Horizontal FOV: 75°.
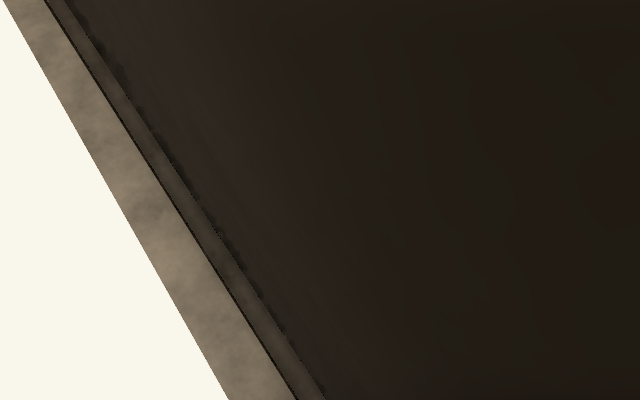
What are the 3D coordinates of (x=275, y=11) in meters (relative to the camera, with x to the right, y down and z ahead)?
(-0.025, -0.105, 0.232)

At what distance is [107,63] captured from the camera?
2.448 meters

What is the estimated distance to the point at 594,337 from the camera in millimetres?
153

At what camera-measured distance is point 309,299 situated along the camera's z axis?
0.693 metres

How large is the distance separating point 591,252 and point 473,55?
0.240ft

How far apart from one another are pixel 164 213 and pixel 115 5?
1.572 meters

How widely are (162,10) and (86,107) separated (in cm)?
242.5

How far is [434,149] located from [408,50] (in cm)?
4.2

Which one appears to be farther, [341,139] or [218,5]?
[218,5]

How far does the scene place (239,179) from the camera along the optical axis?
2.111 ft

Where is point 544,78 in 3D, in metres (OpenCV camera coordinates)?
(0.062, -0.033, 0.115)

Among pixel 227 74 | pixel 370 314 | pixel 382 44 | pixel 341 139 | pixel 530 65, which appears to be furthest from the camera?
pixel 370 314

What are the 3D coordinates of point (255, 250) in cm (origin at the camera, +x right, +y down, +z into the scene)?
(-15.6, 12.2, 100.6)

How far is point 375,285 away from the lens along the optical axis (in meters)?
0.345

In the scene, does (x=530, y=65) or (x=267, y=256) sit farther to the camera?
(x=267, y=256)

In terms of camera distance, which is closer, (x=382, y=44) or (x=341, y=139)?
(x=382, y=44)

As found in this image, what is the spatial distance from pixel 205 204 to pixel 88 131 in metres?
1.231

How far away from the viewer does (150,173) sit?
7.654 feet

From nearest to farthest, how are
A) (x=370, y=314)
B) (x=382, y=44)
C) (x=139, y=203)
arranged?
(x=382, y=44), (x=370, y=314), (x=139, y=203)

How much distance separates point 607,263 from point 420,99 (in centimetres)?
8.5

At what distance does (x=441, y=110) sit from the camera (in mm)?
158

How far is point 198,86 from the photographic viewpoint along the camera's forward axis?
0.527m

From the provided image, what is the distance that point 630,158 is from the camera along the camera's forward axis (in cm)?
10.6
